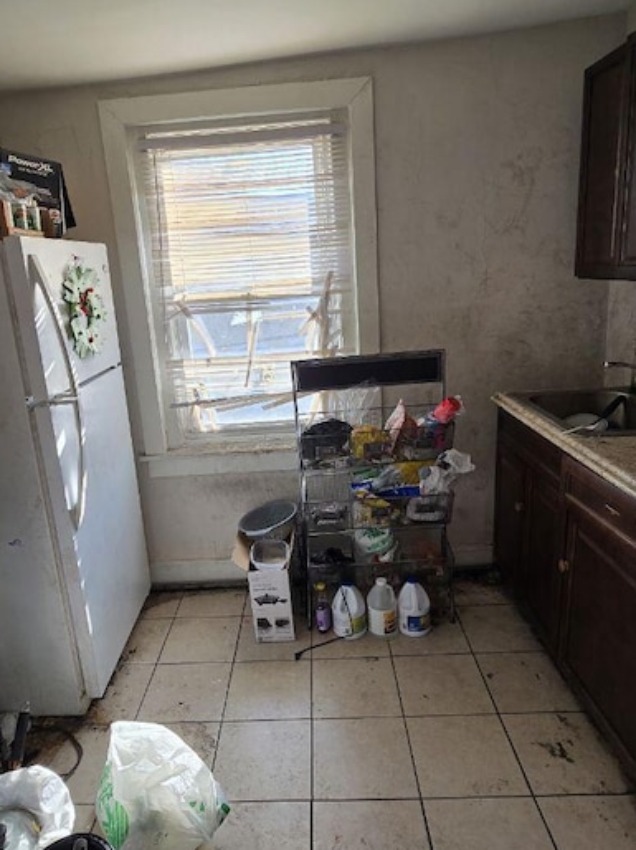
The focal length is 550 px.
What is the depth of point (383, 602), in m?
2.262
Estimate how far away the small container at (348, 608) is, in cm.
225.4
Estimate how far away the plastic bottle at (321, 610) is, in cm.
231.7
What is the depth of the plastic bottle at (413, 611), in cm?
224.2
